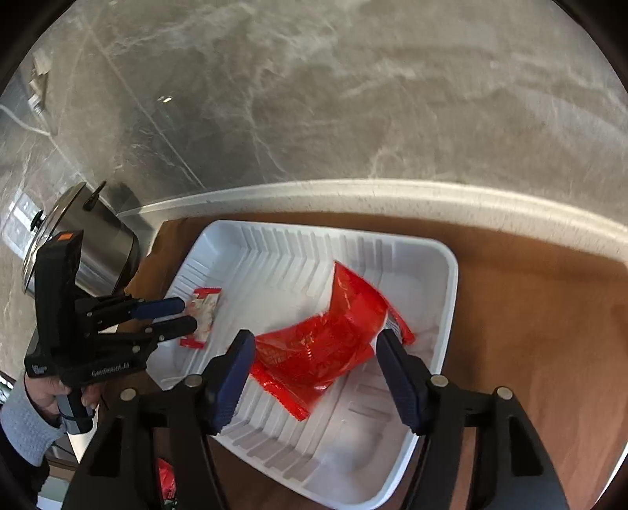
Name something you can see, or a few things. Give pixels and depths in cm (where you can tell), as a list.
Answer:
- steel cooker [86,239]
- small packet [205,310]: 22.6 cm
- red bag [325,337]
- tray [443,314]: 13.4 cm

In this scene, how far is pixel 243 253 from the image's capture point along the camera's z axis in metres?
0.267

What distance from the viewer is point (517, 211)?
0.415 ft

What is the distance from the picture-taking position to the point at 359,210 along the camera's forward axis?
0.196m

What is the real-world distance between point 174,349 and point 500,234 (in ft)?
1.120

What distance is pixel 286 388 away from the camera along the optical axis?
146mm

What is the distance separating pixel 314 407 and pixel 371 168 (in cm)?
18.8

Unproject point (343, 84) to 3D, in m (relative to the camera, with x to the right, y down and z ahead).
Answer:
(0.017, -0.118, 0.117)

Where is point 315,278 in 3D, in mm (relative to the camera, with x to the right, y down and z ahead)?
(0, 7, 217)

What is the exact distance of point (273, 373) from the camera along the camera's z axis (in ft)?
0.485

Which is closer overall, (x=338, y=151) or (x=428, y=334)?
(x=428, y=334)

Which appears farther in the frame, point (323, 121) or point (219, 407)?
point (323, 121)

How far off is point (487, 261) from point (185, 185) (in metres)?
0.356

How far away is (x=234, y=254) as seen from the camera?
0.271 meters

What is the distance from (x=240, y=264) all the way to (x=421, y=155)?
8.36 inches

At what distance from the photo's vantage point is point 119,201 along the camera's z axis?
0.403m

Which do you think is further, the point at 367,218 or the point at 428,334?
the point at 367,218

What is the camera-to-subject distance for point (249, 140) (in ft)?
0.603
